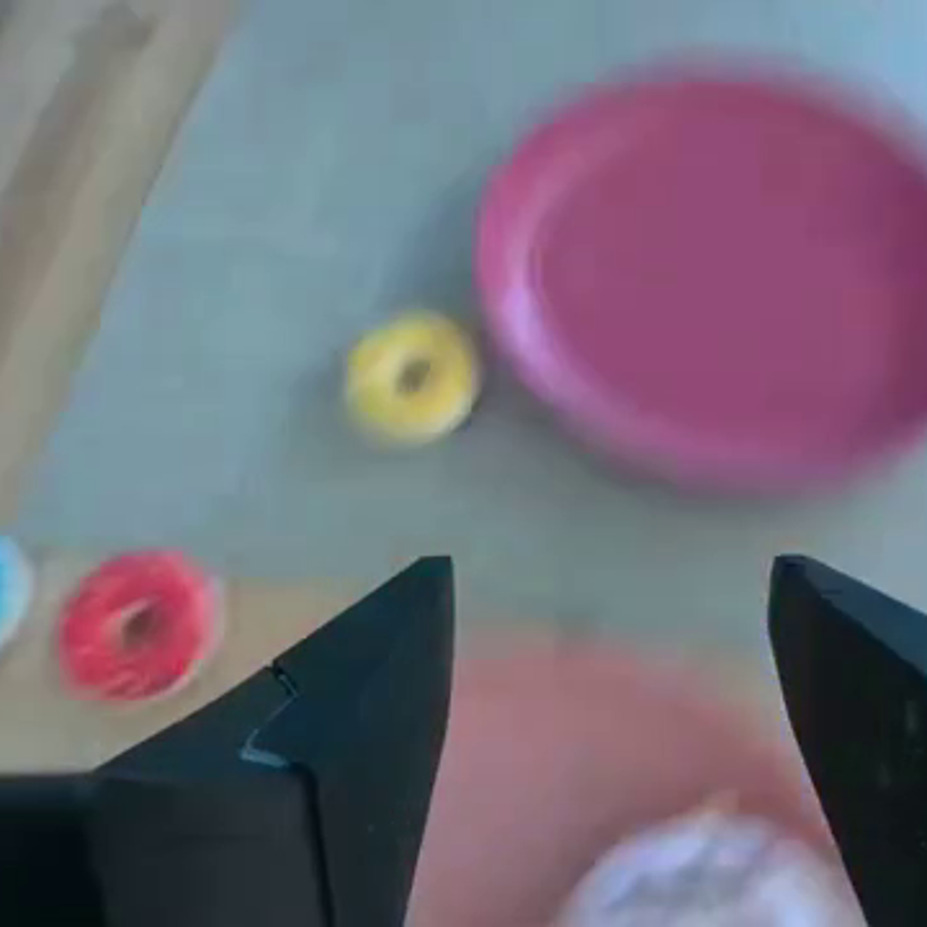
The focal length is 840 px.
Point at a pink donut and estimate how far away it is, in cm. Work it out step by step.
Pixel: (137, 632)
Endpoints: (60, 625), (217, 625)
Size in pixels = 217 - 60 = 157 px
True size: about 4.8 cm
Distance from the camera = focal length * true size / size in pixels = 840 * 4.8 / 157 = 25.7 cm
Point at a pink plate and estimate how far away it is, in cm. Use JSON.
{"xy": [740, 287], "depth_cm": 33.5}
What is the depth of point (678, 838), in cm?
22.1
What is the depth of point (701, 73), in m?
0.361
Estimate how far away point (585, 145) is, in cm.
35.9
